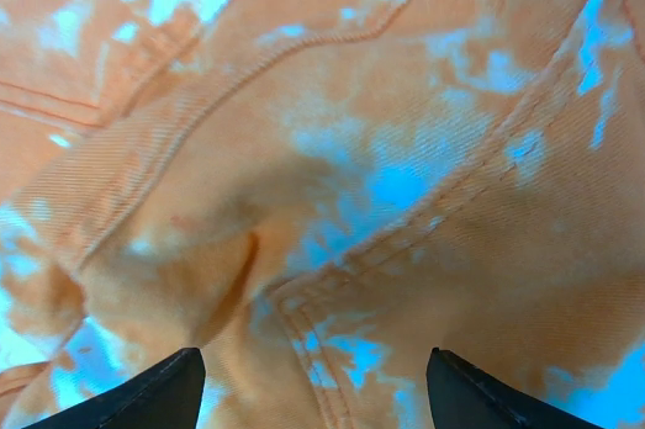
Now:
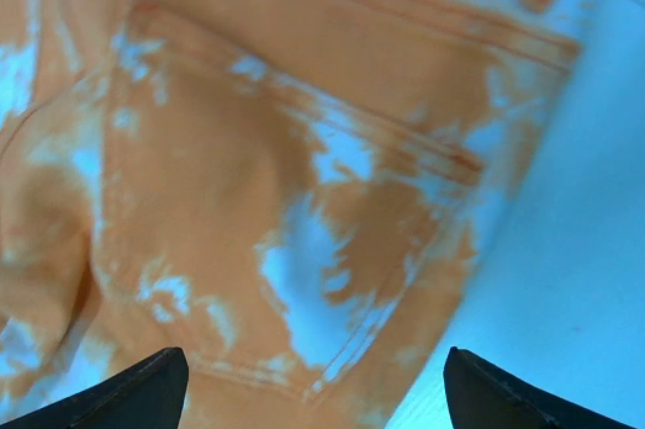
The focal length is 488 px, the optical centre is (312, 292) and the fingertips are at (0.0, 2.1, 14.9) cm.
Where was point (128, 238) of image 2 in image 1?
[338, 281]
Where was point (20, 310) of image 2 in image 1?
[118, 317]
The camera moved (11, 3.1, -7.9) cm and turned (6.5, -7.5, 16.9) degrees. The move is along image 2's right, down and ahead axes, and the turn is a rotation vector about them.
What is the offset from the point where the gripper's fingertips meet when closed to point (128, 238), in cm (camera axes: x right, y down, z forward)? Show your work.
Same point in image 1: (338, 281)
Lens distortion: small
Without the rotation = (338, 281) rotated by (-6.5, 7.5, -16.9) degrees = (406, 319)
Parallax in x = 406 - 128 = 278 px
Pixels from centre = 406 - 312 = 94 px
Depth = (focal length × move right - pixels from centre × move ahead) / parallax = (488 × 11 - 94 × (-7.9)) / 278 = (5368 - (-742.6)) / 278 = 6110.6 / 278 = 22.0 cm
Right of the camera = (x - centre x) × depth / focal length = (128 - 312) × 22.0 / 488 = -8.3 cm
Down from the camera = (y - centre y) × depth / focal length = (238 - 292) × 22.0 / 488 = -2.4 cm
From the fingertips = (right, down, depth) - fingertips = (-8.3, -2.4, 22.0) - (0.0, 2.1, 14.9) = (-8.3, -4.5, 7.1) cm
Between the fingers? no
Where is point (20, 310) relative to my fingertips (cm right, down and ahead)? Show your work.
Same point in image 1: (118, 317)
Lens distortion: small
Without the rotation = (118, 317) rotated by (-6.5, 7.5, -16.9) degrees = (208, 415)
Parallax in x = 208 - 20 = 188 px
Pixels from centre = 208 - 312 = -104 px
Depth = (focal length × move right - pixels from centre × move ahead) / parallax = (488 × 11 - (-104) × (-7.9)) / 188 = (5368 - 821.6) / 188 = 4546.4 / 188 = 24.2 cm
Right of the camera ≈ -14.7 cm
Down from the camera ≈ 0.9 cm
From the fingertips = (right, down, depth) - fingertips = (-14.7, 0.9, 24.2) - (0.0, 2.1, 14.9) = (-14.7, -1.2, 9.3) cm
Between the fingers? no
